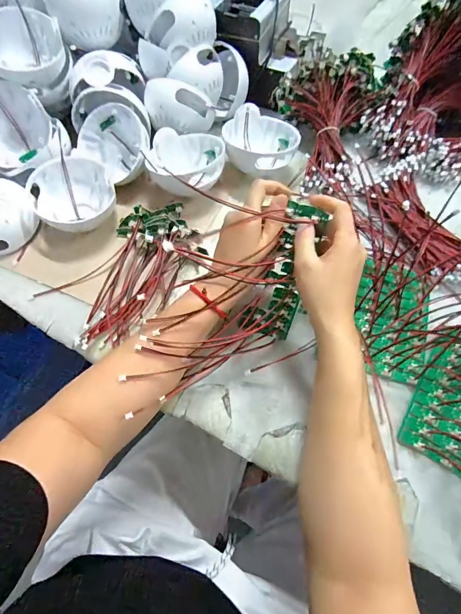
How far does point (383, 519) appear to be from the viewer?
305 millimetres

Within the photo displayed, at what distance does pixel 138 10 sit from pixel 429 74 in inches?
17.71

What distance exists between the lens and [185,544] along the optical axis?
50.8 cm

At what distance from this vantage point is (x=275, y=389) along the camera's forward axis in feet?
1.375

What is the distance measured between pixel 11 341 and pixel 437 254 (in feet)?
2.782

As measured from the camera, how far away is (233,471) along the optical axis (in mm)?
621

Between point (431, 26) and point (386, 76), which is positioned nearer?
point (431, 26)

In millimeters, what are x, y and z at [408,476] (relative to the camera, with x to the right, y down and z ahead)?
(187, 178, 376)

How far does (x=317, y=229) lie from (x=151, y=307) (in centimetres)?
22.7

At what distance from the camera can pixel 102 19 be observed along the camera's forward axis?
1.665 ft

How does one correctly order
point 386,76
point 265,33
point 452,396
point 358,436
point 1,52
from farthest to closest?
point 386,76, point 265,33, point 1,52, point 452,396, point 358,436

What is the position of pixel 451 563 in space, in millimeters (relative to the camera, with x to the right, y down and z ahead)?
(215, 250, 349)

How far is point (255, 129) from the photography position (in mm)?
575

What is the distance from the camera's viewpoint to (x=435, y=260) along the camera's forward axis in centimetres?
46.7

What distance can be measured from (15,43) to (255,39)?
35.6 centimetres

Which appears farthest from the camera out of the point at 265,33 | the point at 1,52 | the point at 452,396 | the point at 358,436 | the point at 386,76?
the point at 386,76

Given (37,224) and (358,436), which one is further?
(37,224)

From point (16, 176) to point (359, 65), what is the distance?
0.536 metres

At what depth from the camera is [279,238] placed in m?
0.404

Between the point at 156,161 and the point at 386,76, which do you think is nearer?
the point at 156,161

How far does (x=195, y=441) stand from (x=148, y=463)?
8.4 centimetres

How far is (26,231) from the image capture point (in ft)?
1.640

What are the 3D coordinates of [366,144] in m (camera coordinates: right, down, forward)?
(0.237, -0.283, 0.625)
